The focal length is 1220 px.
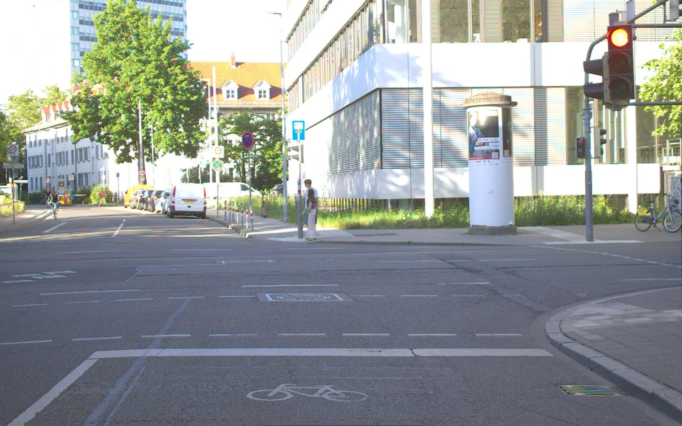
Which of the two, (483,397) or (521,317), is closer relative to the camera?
(483,397)

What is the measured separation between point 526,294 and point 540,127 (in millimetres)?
31014

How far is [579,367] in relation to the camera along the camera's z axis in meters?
10.9

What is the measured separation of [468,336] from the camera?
12828 millimetres

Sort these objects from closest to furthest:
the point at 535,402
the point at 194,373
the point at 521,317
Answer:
the point at 535,402
the point at 194,373
the point at 521,317

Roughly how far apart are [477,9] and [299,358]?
42.5 metres

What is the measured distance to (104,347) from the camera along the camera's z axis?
12056mm

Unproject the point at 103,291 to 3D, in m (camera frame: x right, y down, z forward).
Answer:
(-3.53, 1.24, 18.24)

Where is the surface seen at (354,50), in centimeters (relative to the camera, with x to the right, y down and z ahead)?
(78, -766, 5920)

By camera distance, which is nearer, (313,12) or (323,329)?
(323,329)

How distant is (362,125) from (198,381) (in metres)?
46.2

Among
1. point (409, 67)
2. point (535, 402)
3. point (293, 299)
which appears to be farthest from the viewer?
point (409, 67)

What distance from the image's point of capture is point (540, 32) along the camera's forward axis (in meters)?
51.1

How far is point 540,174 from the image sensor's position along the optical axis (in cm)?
4757

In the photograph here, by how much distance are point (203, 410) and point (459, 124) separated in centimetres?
3947

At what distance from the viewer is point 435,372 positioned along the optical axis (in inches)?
412

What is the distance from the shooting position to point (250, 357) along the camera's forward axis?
11206 millimetres

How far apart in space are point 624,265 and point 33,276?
10824 mm

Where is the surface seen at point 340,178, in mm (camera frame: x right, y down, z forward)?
(113, -1583, 63917)

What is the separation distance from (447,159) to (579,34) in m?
7.18

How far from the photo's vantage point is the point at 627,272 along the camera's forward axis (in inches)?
814

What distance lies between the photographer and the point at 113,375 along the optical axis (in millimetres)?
10175
